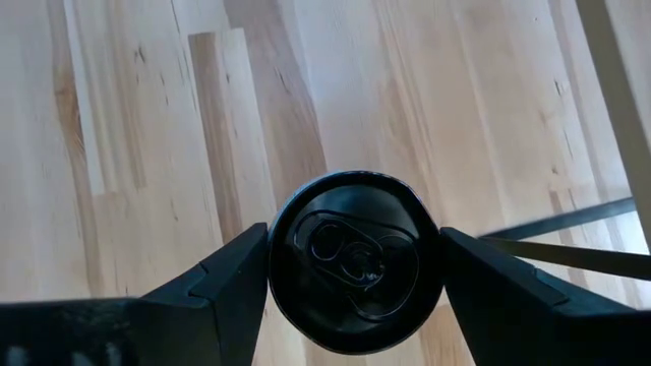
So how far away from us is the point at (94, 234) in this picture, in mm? 241mm.
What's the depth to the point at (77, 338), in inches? 1.4in.
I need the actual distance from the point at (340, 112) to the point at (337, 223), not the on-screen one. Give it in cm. 18.4cm.
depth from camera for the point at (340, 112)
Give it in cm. 26.6cm.
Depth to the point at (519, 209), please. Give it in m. 0.272m.
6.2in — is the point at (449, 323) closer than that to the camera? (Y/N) N.
